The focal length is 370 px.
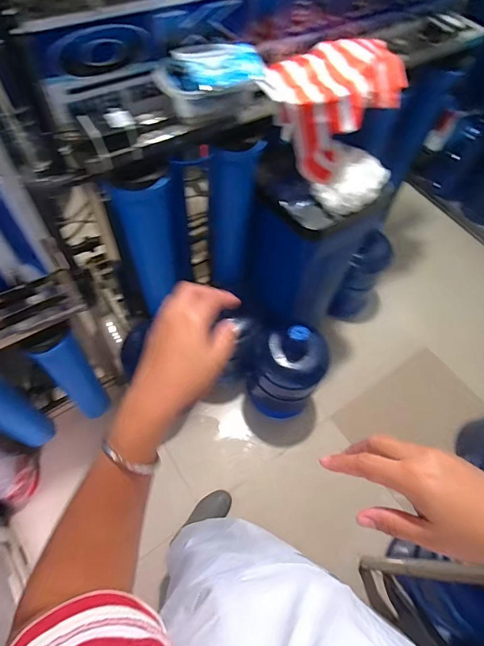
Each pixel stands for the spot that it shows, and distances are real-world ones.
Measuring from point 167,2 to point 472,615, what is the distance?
145.7 centimetres

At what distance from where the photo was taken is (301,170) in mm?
916

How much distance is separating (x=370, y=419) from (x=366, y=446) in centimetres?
151.6

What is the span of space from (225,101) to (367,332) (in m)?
1.38

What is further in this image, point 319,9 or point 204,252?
point 204,252

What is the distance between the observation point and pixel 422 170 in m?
2.13

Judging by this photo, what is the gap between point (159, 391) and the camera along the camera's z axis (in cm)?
31.4

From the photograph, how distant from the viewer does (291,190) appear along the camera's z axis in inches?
37.35

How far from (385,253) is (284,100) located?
2.982ft

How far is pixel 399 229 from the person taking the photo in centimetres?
190.9

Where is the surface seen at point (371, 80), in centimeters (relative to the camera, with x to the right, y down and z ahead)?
(28.8, -54.0, 82.9)

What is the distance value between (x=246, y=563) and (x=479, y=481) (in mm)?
220

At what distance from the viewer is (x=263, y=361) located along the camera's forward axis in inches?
50.13

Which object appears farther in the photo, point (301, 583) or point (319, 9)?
point (319, 9)

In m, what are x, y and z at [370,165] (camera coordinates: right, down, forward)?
(0.343, -0.421, 0.995)

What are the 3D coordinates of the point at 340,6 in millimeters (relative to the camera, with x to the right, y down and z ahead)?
(219, -707, 830)

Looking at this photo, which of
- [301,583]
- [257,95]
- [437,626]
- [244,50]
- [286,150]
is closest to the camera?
[301,583]

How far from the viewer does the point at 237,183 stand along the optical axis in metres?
0.95

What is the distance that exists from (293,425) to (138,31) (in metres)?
1.30

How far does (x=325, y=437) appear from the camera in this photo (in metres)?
1.38

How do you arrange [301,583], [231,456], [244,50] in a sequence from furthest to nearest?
1. [231,456]
2. [244,50]
3. [301,583]

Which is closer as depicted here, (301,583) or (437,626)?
(301,583)

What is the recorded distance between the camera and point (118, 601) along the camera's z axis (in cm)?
24.1
